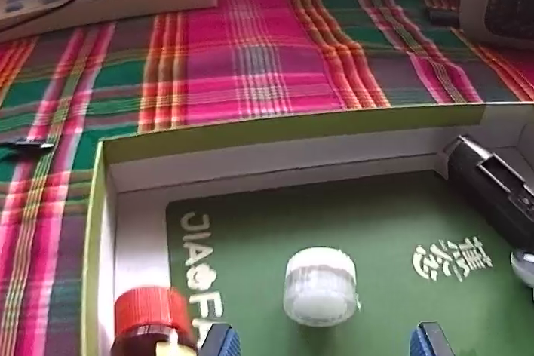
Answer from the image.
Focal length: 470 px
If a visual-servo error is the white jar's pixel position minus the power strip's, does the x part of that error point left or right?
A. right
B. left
A. right
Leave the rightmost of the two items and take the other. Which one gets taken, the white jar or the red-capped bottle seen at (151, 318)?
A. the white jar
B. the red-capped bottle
B. the red-capped bottle
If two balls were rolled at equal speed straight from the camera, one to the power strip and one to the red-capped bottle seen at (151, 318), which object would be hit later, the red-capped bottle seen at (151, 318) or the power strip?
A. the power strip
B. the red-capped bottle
A. the power strip
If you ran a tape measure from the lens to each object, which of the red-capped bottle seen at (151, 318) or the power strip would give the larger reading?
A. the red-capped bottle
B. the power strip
B. the power strip
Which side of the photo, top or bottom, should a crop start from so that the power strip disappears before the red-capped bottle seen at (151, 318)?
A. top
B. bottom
A. top
